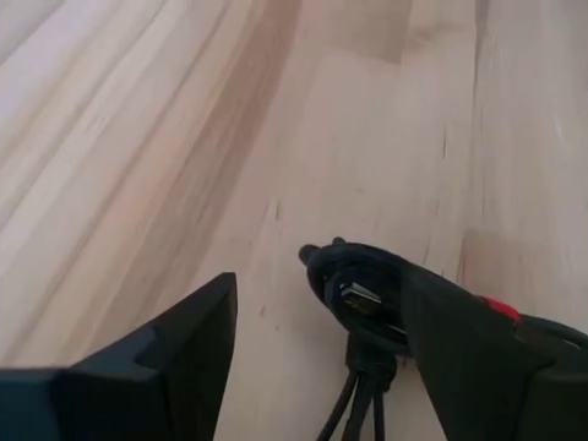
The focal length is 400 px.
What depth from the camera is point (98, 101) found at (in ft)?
0.668

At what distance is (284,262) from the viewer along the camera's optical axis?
17.2cm

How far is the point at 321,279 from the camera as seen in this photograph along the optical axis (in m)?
0.131

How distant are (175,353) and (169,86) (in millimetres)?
186

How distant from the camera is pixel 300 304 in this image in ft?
0.538

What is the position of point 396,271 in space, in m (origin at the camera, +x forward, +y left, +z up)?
(0.122, -0.031, -0.016)

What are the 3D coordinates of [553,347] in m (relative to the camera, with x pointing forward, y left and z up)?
(0.066, -0.043, -0.021)

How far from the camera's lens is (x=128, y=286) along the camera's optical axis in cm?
15.9

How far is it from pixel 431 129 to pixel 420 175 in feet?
0.112

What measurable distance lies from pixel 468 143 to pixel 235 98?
129 mm

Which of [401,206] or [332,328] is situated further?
[401,206]

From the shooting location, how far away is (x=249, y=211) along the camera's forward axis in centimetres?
18.2

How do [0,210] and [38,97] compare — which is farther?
[38,97]

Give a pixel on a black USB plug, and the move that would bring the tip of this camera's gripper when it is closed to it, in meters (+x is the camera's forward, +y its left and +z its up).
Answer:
(354, 294), offset (0.018, -0.012, -0.004)

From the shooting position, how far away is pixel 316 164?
20.0 cm

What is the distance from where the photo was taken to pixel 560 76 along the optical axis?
0.256 meters

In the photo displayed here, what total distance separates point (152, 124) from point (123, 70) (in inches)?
1.70

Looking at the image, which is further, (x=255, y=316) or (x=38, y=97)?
(x=38, y=97)
